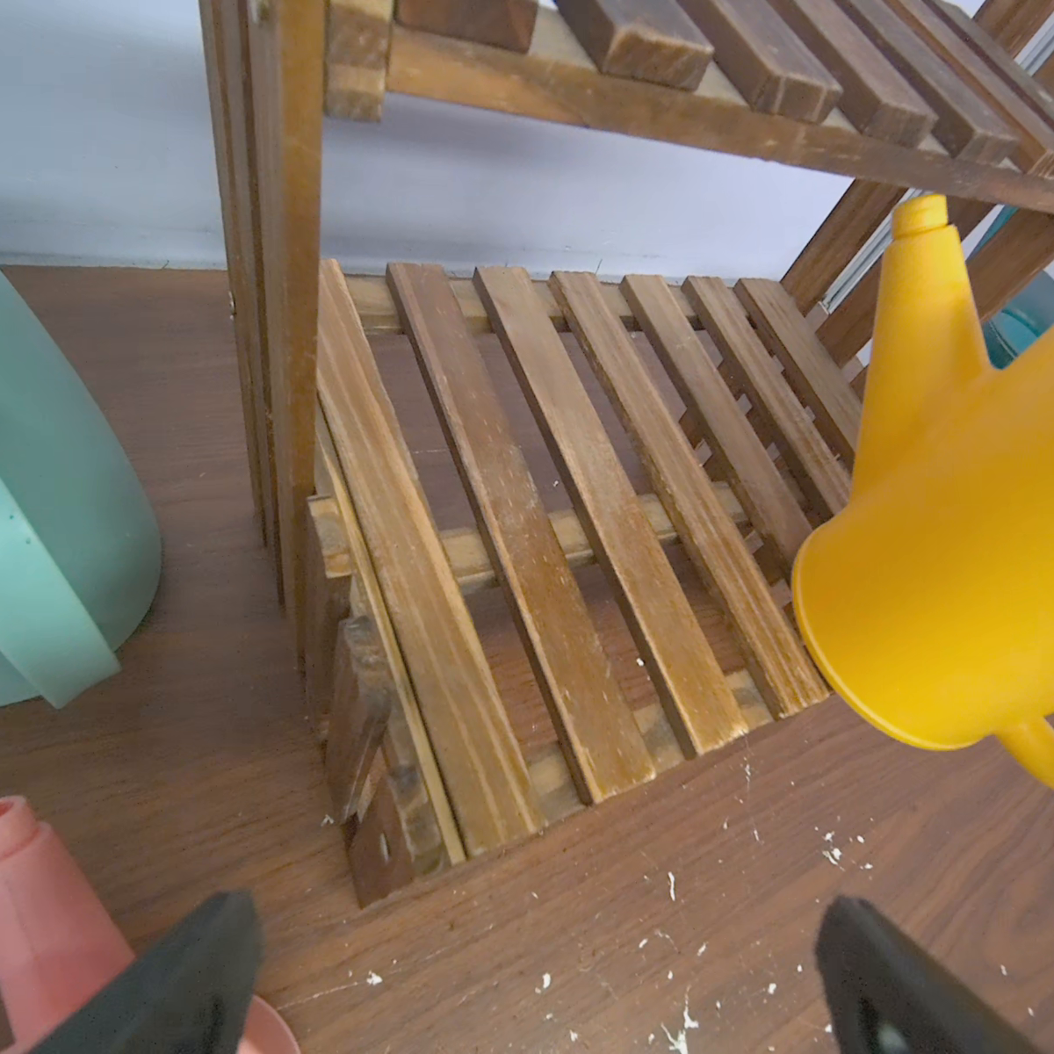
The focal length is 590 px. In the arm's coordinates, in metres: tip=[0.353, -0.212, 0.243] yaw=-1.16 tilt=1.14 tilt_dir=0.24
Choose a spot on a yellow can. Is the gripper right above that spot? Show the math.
Yellow can: at (1039, 566)
Spot straight below the gripper: (367, 993)
Gap right in the image ≈ 0.133 m
Gap up in the image ≈ 0.076 m
Image right, in the arm's axes = (cos(yaw), sin(yaw)) = (cos(-1.16), sin(-1.16)) = (0.399, -0.917)
Image up, in the arm's axes = (-sin(yaw), cos(yaw)) = (0.917, 0.399)
Move = gap right * image right + gap up * image up = 0.133 * (0.399, -0.917) + 0.076 * (0.917, 0.399) = (0.123, -0.092) m
Target = tip + move = (0.353, -0.212) + (0.123, -0.092) = (0.476, -0.304) m
Distance to move = sqrt(0.123^2 + (-0.092)^2) = 0.154 m
Lined up (within 0.02 m)? 0.154 >= 0.02, so no
